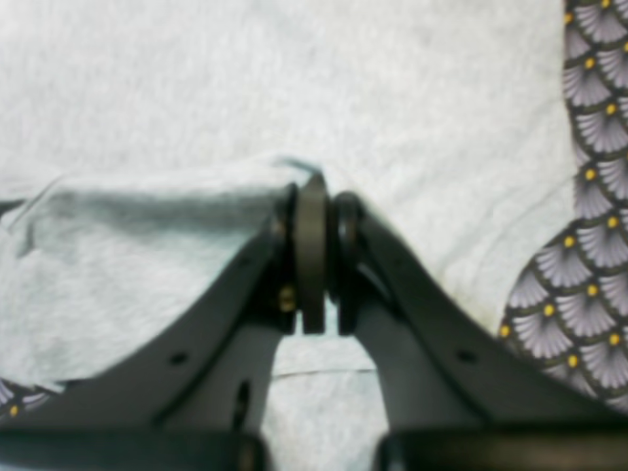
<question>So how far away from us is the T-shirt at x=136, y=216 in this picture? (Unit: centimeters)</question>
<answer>18.5 cm or so.</answer>
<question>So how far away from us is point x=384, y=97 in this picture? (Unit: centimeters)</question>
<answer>19.4 cm or so.</answer>
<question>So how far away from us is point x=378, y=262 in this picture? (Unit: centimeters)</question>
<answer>8.2 cm or so.</answer>
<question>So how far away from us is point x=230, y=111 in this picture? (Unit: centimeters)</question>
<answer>19.1 cm or so.</answer>
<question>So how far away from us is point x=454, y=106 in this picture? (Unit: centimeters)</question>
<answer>19.5 cm or so.</answer>
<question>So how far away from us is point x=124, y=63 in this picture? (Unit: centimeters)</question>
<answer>19.0 cm or so.</answer>
